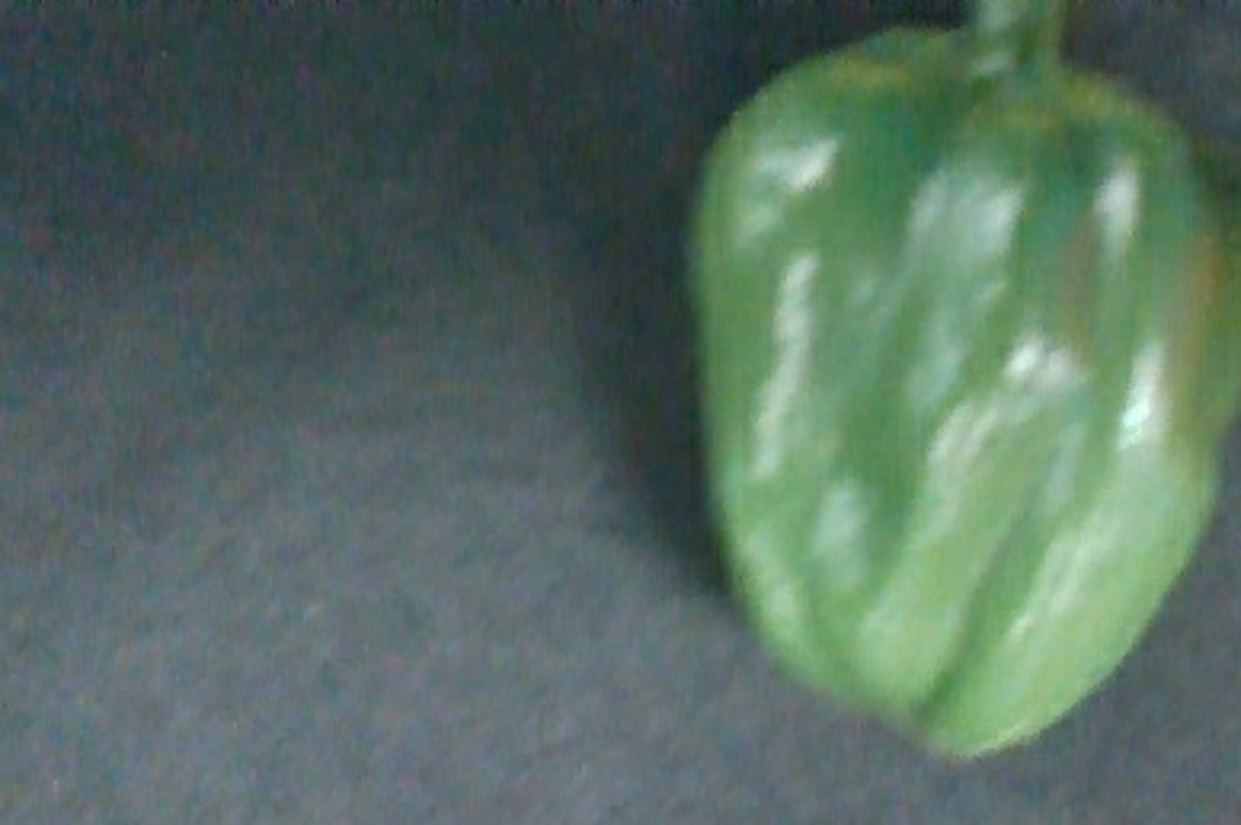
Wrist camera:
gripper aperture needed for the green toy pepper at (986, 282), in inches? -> 2.0 inches
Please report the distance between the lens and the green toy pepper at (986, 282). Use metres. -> 0.147 metres
